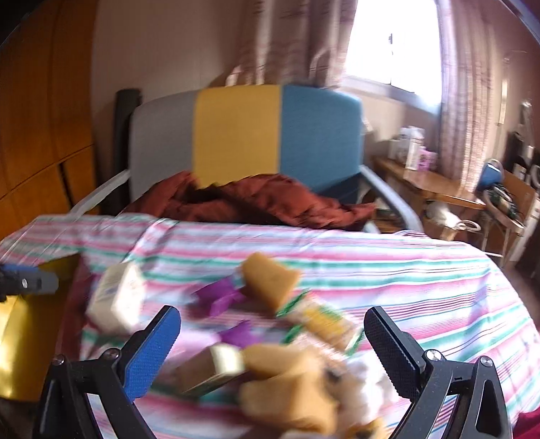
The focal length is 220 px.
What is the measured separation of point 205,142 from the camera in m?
0.91

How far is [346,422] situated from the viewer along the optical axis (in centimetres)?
12.9

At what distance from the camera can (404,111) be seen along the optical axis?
1.06 metres

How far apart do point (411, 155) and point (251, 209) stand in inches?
37.58

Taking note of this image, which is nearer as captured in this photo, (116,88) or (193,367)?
(193,367)

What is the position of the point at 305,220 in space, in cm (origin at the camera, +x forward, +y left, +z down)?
(53.2, -8.6, 0.1)

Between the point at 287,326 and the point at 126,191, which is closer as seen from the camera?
the point at 287,326

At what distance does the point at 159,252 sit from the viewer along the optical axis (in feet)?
1.23

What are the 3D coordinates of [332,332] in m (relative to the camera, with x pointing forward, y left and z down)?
(0.235, -0.076, 0.136)

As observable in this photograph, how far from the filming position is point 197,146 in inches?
35.89

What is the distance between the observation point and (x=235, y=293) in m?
0.28

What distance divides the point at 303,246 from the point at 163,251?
0.27 m

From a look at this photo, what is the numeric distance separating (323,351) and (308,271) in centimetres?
15.8

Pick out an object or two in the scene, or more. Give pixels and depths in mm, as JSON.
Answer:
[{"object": "wooden side table", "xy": [430, 182], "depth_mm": 860}, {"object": "small carton", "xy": [212, 368], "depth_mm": 150}]

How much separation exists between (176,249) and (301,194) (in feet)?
1.13

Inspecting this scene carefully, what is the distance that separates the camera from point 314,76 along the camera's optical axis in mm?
888

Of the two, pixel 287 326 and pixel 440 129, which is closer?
pixel 287 326

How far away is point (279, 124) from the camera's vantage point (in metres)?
0.88
